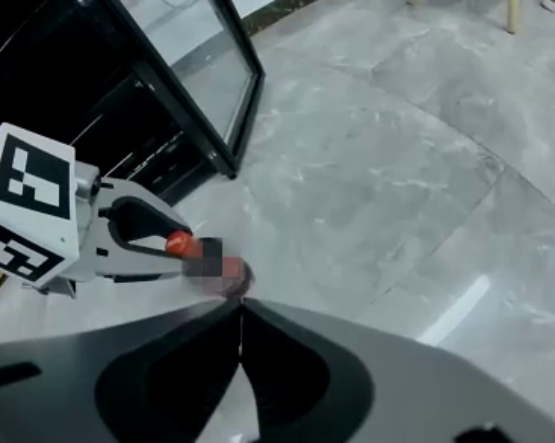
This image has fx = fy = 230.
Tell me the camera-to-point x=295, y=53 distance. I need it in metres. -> approx. 0.688 m
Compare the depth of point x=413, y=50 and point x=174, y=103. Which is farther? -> point x=413, y=50
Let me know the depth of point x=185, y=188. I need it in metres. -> approx. 0.532 m
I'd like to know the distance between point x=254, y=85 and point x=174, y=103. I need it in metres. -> approx. 0.358 m
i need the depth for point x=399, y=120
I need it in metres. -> approx. 0.445 m
